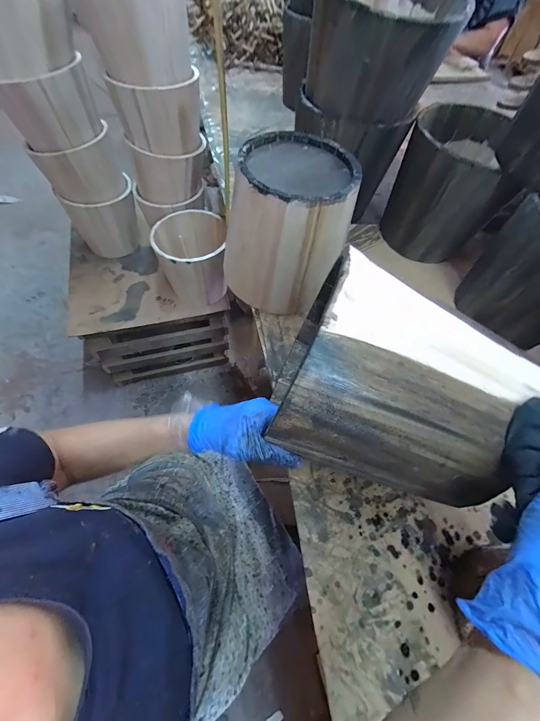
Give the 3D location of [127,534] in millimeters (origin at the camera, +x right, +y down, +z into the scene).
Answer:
(-120, 147, 229)

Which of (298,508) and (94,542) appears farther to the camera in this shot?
(298,508)

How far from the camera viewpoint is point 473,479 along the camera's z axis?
24.3cm

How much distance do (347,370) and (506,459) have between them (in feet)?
0.47

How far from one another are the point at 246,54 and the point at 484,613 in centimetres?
148.5

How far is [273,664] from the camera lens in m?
0.82

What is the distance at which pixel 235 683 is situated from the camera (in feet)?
1.34

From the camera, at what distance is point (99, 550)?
20.3 cm

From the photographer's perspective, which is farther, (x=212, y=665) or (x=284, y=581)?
(x=284, y=581)

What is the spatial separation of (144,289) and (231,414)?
83.8cm

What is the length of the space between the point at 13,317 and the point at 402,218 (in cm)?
159.7

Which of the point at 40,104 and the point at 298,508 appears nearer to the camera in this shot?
the point at 298,508

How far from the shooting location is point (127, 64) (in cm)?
75.8

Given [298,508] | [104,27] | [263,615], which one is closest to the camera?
[298,508]

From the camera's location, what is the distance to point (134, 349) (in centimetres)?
102.3

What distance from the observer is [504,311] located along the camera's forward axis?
495 millimetres

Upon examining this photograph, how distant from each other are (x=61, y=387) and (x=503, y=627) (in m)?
1.40

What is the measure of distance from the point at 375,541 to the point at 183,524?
0.30 metres

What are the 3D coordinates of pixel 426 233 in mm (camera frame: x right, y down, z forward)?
(305, -245, 583)

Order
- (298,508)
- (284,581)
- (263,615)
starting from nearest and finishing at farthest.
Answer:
(298,508) < (263,615) < (284,581)

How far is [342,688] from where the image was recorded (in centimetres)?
28.5

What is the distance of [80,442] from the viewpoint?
0.980ft

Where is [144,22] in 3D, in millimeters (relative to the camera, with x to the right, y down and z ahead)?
(-276, -731, 630)
